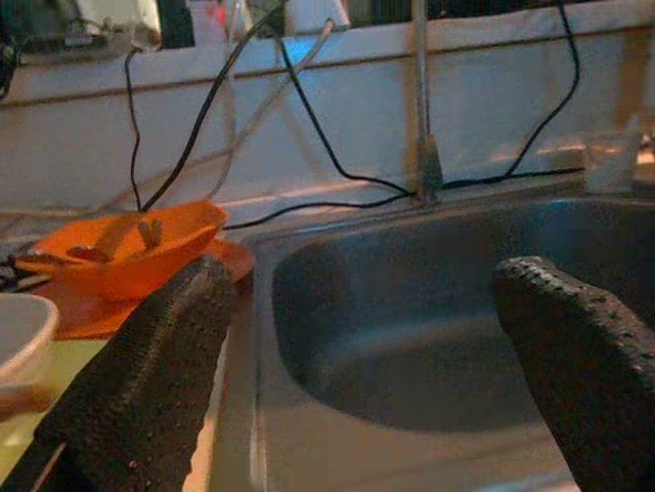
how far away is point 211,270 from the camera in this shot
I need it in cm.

approximately 9.1 centimeters

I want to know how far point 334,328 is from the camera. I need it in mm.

approximately 514 millimeters

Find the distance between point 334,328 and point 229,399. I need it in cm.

approximately 28.6 centimeters

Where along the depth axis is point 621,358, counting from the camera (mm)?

approximately 62 millimeters

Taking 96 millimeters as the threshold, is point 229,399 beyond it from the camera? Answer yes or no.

yes

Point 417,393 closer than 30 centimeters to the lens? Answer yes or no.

no

